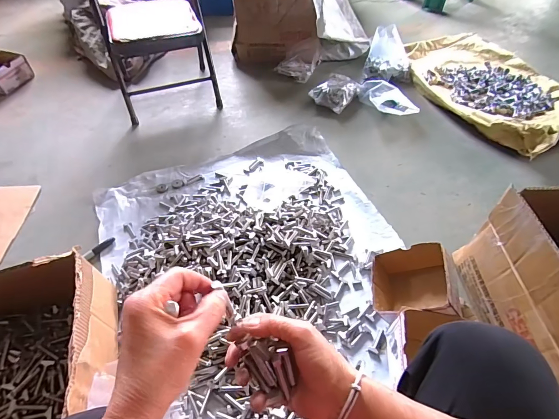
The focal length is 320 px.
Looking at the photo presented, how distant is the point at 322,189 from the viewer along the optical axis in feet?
3.023

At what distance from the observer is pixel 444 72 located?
1.309 m

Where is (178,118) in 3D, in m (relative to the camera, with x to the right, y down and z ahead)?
(-0.362, -0.328, 1.157)

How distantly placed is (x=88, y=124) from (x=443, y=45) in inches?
59.18

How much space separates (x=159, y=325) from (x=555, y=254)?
0.567m

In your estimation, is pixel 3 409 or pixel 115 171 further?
pixel 115 171

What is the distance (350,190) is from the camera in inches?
36.51

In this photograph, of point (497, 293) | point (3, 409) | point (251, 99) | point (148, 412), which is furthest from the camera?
point (251, 99)

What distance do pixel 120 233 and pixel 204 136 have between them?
0.422 meters

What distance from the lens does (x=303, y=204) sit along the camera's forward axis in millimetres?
896

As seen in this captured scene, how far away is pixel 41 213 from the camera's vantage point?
89.9cm

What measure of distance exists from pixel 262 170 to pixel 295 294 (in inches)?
16.66

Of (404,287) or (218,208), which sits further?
(218,208)

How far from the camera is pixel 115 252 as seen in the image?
2.680 ft

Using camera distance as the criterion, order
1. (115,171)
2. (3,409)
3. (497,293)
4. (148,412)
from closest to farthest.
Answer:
1. (148,412)
2. (3,409)
3. (497,293)
4. (115,171)

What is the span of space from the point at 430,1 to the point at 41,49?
1.886 meters

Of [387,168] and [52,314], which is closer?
[52,314]

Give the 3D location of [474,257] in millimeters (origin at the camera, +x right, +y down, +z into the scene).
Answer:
(420, 103, 696)

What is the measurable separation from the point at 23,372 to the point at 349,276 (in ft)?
2.150

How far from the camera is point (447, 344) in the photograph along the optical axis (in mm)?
332

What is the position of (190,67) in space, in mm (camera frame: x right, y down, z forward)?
(-368, -589, 1339)

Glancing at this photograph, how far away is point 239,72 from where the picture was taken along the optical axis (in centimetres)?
136.4

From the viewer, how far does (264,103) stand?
1236 millimetres
